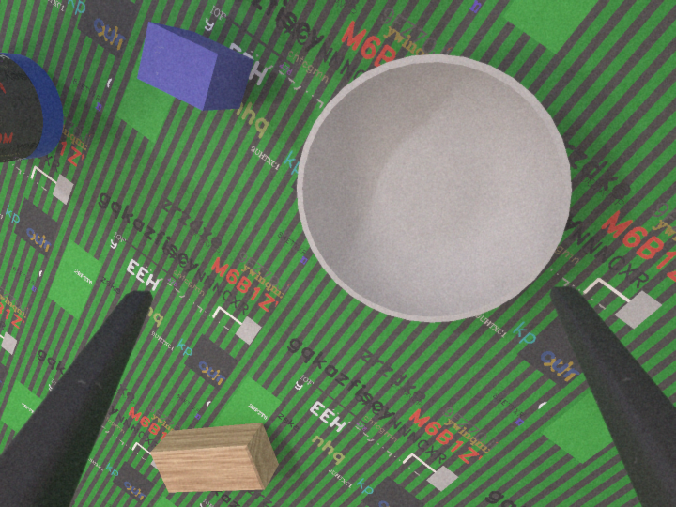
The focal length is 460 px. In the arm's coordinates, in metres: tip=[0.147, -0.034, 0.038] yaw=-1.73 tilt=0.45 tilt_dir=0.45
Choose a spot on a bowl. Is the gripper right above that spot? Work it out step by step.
Bowl: at (434, 188)
Spot straight below the gripper: (411, 199)
Error right in the image ≈ 0.011 m
Error up in the image ≈ 0.006 m
Image right, in the arm's axes = (cos(yaw), sin(yaw)) = (cos(-1.73), sin(-1.73)) = (-0.159, -0.987)
Image up, in the arm's axes = (-sin(yaw), cos(yaw)) = (0.987, -0.159)
Move = error right × image right + error up × image up = 0.011 × (-0.159, -0.987) + 0.006 × (0.987, -0.159) = (0.004, -0.012) m
Target = tip + move = (0.147, -0.034) + (0.004, -0.012) = (0.151, -0.046) m
Length of the move = √(0.004² + (-0.012)²) = 0.013 m
Lined up (within 0.02 m)? 0.013 < 0.02, so yes
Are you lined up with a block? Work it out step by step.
Block: at (193, 68)
Spot straight below the gripper: (411, 199)
Error right in the image ≈ -0.100 m
Error up in the image ≈ 0.065 m
Image right, in the arm's axes = (cos(yaw), sin(yaw)) = (cos(-1.73), sin(-1.73)) = (-0.159, -0.987)
Image up, in the arm's axes = (-sin(yaw), cos(yaw)) = (0.987, -0.159)
Move = error right × image right + error up × image up = -0.100 × (-0.159, -0.987) + 0.065 × (0.987, -0.159) = (0.080, 0.088) m
Target = tip + move = (0.147, -0.034) + (0.080, 0.088) = (0.227, 0.054) m
Length of the move = √(0.080² + 0.088²) = 0.119 m
Lined up (within 0.02 m)? 0.119 ≥ 0.02, so no
